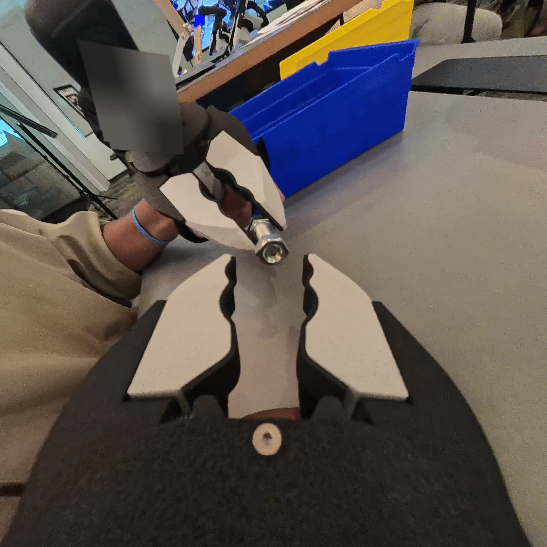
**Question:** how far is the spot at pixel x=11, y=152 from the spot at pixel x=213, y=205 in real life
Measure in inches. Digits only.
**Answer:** 202.3

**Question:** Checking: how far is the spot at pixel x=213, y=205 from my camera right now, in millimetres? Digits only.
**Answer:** 163

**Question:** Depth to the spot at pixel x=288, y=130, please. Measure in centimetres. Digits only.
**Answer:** 30.4

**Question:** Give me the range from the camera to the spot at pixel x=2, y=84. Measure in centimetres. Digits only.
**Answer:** 311.7

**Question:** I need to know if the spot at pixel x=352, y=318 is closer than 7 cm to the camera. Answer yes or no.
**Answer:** No.

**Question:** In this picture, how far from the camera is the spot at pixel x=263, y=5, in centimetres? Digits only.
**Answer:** 281.9

